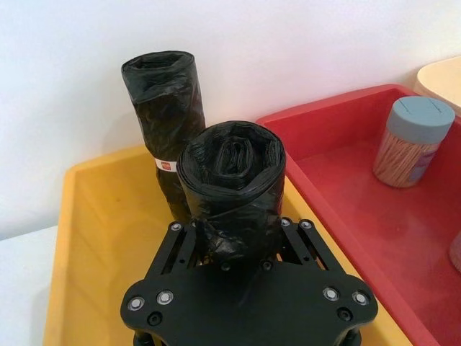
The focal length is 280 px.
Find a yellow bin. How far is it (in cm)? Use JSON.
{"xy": [116, 216], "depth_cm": 29.8}
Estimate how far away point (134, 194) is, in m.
0.297
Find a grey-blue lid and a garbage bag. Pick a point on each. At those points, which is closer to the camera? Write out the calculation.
Grey-blue lid: pixel (420, 119), depth ≈ 24.8 cm
Garbage bag: pixel (160, 79), depth ≈ 17.6 cm
Compare the depths: 17.6 < 24.8
Closer to the camera: garbage bag
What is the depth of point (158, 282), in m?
0.110
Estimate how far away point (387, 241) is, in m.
0.255
